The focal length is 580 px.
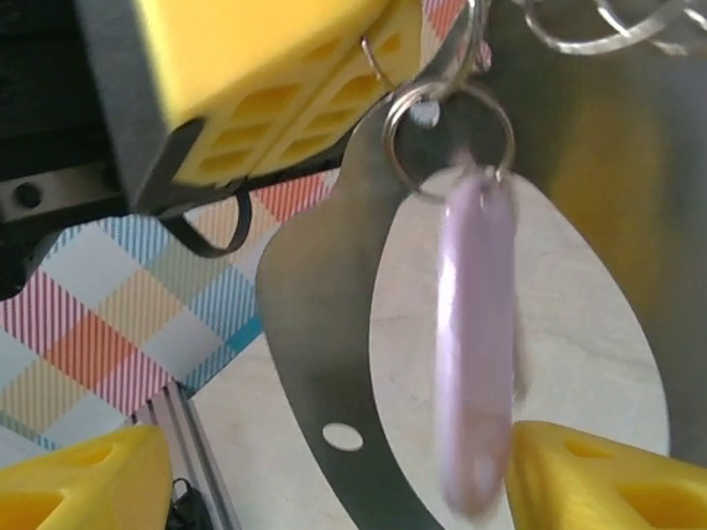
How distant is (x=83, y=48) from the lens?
0.120 meters

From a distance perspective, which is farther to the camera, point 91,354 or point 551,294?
point 91,354

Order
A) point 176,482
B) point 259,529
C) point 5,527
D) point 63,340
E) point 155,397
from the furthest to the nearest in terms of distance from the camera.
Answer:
1. point 155,397
2. point 63,340
3. point 176,482
4. point 259,529
5. point 5,527

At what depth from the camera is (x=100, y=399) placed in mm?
787

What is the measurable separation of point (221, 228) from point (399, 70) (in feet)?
2.367

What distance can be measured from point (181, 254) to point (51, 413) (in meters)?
0.279

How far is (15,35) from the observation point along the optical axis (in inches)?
4.43

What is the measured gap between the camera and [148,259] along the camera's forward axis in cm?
74.3

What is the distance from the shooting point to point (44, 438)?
2.530ft

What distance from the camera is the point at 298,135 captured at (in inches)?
4.18

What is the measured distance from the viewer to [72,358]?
2.449 ft

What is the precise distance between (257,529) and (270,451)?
0.082 meters

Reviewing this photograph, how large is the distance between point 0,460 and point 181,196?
1.384 ft

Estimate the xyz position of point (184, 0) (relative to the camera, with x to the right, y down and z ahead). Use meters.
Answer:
(-0.023, -0.036, 0.076)

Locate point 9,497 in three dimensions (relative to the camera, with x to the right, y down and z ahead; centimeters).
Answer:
(-4.3, 2.9, 7.0)

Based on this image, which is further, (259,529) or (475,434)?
(259,529)

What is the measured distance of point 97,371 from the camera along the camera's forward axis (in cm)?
77.0

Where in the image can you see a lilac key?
(472, 345)
